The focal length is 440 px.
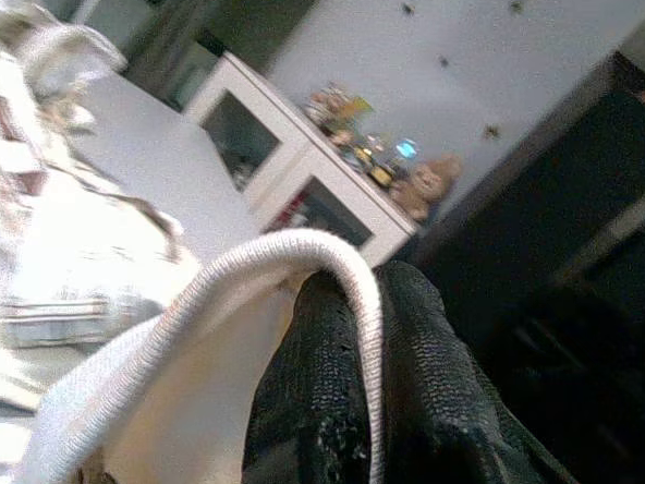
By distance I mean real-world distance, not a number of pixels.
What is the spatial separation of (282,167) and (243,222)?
1.464 feet

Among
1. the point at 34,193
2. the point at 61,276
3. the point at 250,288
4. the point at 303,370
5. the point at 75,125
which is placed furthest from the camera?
the point at 75,125

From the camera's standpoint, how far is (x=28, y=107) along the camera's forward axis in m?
0.46

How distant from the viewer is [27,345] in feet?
0.95

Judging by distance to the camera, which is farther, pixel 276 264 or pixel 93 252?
pixel 93 252

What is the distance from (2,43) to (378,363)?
0.59 meters

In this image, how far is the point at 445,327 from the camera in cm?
6.9

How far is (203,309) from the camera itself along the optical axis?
82 mm

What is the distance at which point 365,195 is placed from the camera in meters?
1.21

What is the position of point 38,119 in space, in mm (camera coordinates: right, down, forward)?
(-303, -131, 462)

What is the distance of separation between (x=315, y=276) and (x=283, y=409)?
0.03 m

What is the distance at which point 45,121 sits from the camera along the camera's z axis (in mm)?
466

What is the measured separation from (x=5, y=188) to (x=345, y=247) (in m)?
0.40

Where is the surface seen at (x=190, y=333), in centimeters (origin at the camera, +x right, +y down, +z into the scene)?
(-2.5, 1.7, 8.3)

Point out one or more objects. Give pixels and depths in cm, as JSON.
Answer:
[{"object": "cream garment", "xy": [190, 311], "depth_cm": 8.1}]

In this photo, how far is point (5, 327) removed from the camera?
0.990 feet

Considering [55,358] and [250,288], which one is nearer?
[250,288]

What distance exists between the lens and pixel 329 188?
124.1cm
